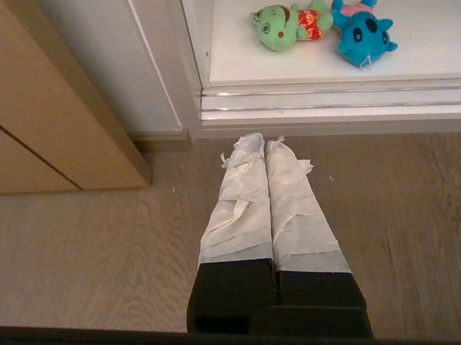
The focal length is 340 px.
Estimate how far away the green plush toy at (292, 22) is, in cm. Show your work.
True span ≈ 18.0 cm
Endpoints: (258, 34), (328, 11)
Span in pixels = √((328 - 258)² + (34 - 11)²) = 74 px
Distance = focal length × true span / span in pixels = 340 × 18.0 / 74 = 82.7 cm
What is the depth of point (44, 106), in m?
0.49
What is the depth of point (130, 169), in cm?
69.5
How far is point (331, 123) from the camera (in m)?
0.80
